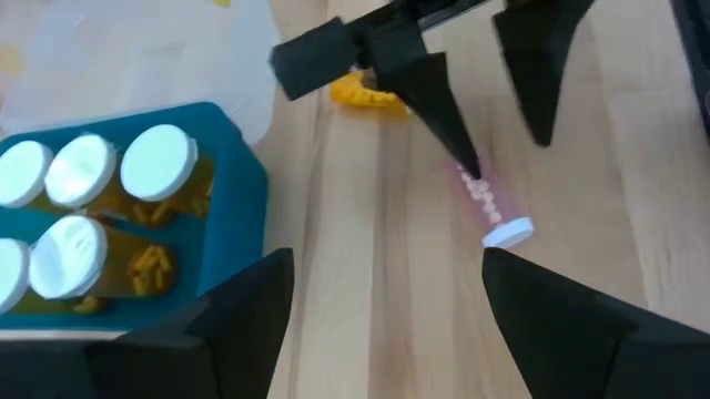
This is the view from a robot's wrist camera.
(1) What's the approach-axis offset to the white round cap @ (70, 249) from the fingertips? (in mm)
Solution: Around 75 mm.
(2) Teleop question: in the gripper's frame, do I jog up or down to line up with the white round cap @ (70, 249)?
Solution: Down.
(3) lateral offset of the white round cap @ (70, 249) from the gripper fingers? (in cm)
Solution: Left 16.6 cm.
